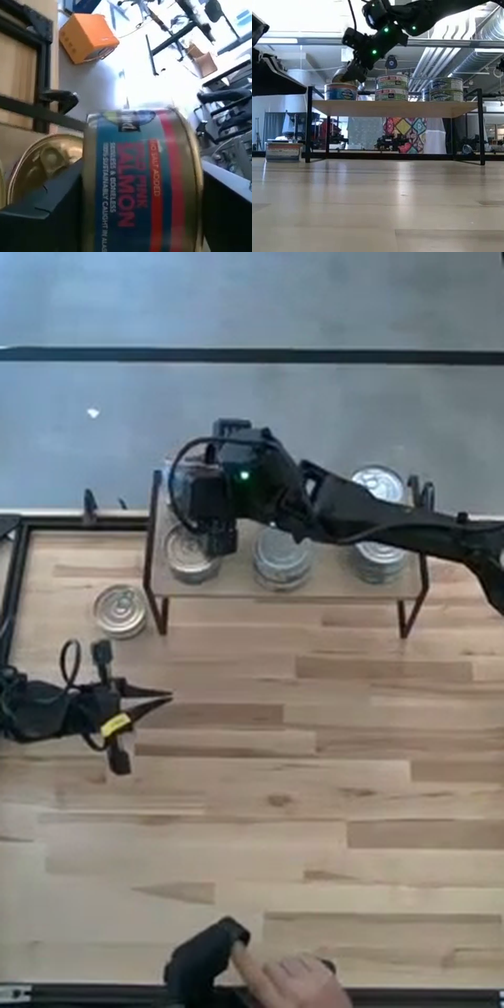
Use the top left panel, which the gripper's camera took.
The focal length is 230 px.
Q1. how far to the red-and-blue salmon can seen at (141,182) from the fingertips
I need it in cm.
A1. The gap is 3.1 cm.

